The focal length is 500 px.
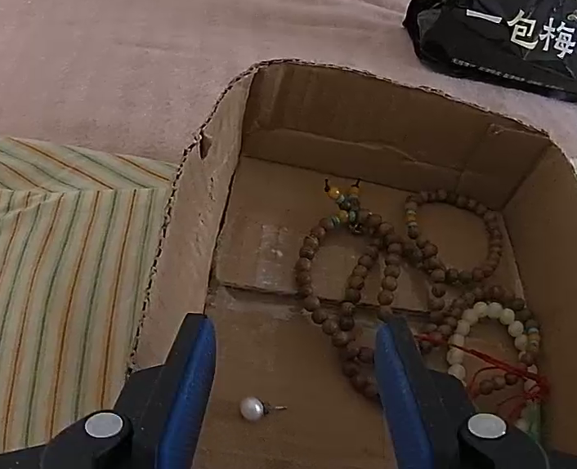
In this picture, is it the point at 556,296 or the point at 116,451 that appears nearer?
the point at 116,451

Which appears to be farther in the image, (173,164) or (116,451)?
(173,164)

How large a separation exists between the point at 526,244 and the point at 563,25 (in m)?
0.219

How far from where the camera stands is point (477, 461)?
0.070 m

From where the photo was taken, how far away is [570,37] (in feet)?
1.123

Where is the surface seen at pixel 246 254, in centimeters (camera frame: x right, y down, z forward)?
(-1.9, 0.9, 22.2)

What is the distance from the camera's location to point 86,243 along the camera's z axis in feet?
0.707

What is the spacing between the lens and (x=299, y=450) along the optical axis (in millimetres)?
178

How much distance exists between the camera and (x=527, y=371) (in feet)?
0.670

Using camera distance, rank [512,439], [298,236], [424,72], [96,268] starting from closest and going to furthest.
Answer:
[512,439], [96,268], [298,236], [424,72]

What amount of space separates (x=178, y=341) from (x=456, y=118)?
0.184 metres

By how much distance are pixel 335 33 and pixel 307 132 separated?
6.74 inches

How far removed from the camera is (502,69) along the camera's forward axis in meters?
0.361

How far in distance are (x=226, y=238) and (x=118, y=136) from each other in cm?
9.6

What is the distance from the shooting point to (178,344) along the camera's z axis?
10.7 cm

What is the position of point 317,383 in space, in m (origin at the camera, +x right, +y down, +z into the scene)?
(0.011, 0.060, 0.195)

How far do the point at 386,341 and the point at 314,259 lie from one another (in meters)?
0.122

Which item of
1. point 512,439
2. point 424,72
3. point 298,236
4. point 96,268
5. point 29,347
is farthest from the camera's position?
point 424,72

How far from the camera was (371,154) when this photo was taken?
0.836ft

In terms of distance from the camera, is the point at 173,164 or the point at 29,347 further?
the point at 173,164

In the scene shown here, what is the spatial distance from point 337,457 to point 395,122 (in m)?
0.157

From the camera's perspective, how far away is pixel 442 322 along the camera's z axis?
21.9cm

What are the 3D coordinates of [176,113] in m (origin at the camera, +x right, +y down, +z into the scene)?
(-0.066, -0.071, 0.286)
